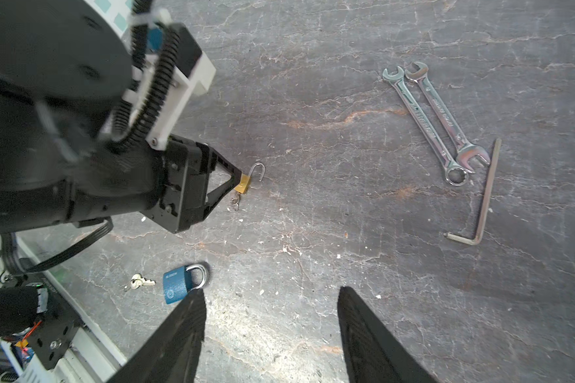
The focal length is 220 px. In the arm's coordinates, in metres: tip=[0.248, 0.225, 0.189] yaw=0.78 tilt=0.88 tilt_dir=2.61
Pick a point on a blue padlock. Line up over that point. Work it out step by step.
Blue padlock: at (176, 279)
Where the gripper would land: (316, 282)
Offset right in the picture ~ -0.181 m
Offset up in the picture ~ 0.003 m
Picture right, in the arm's axes = (cos(yaw), sin(yaw)) = (cos(0.78), sin(0.78)) = (0.711, 0.703)
Picture up, in the arm's axes = (-sin(yaw), cos(yaw)) = (-0.703, 0.711)
Move = offset right * picture right + offset up * picture up = -0.181 * (0.711, 0.703) + 0.003 * (-0.703, 0.711) = (-0.131, -0.125) m
Goal = tip + move = (0.248, 0.225) + (-0.131, -0.125) = (0.117, 0.100) m
Length of the move = sqrt((-0.131)**2 + (-0.125)**2) = 0.181 m
Lined up before moving (within 0.02 m)? 0.181 >= 0.02, so no
